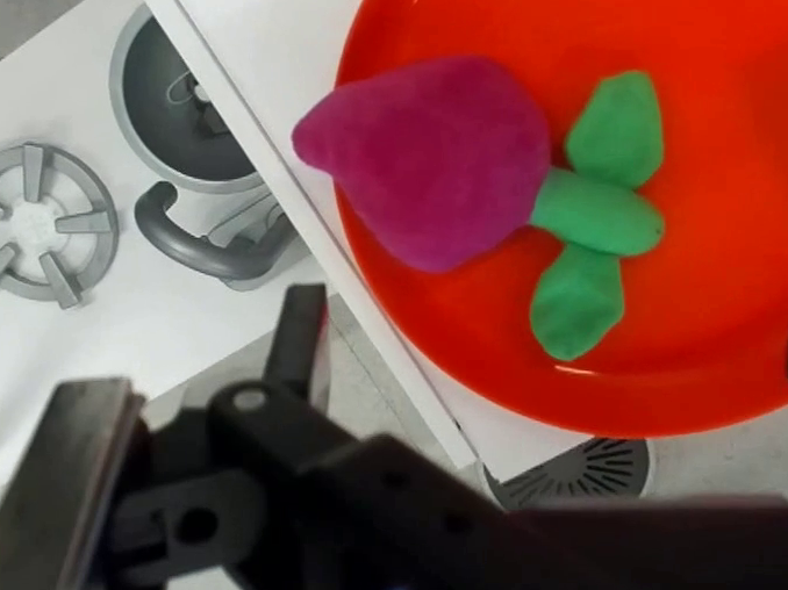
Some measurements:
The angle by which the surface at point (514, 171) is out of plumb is 50°.
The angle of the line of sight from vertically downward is 21°.
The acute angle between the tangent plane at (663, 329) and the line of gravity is 85°.
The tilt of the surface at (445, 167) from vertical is 73°.
